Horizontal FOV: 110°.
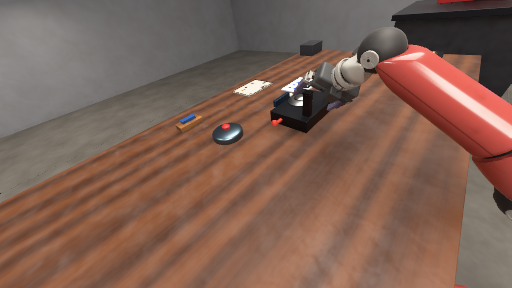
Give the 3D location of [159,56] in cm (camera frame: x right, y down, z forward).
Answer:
(-234.7, -212.8, 438.9)

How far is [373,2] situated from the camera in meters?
3.187

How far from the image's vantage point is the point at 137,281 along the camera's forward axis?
0.327 metres

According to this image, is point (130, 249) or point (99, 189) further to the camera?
point (99, 189)

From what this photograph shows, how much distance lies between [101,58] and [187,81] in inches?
65.69

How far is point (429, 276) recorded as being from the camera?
27.5 cm

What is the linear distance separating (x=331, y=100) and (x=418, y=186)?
0.874ft

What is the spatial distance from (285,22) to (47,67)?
4.875 meters

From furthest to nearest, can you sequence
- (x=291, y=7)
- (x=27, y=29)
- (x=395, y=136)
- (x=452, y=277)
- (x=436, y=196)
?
(x=291, y=7)
(x=27, y=29)
(x=395, y=136)
(x=436, y=196)
(x=452, y=277)

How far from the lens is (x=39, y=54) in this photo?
3085 mm

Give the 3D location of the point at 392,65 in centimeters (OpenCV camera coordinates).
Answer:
(22.9, -13.1, 30.2)

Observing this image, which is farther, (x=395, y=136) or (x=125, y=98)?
(x=125, y=98)

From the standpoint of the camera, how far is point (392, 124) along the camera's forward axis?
1.859ft

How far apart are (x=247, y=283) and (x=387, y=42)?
46.4 centimetres

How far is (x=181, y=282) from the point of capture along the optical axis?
31.6 cm

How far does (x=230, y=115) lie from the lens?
764 millimetres

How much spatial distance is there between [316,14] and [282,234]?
478.7 cm

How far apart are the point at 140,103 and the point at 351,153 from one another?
390.6 cm

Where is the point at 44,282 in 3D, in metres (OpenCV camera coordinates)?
(-0.408, 0.267, 0.348)

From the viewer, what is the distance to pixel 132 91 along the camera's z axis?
409.5cm

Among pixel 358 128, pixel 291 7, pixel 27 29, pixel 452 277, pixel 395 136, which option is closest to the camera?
pixel 452 277

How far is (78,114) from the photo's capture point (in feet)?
11.299

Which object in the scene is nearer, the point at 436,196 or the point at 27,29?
the point at 436,196
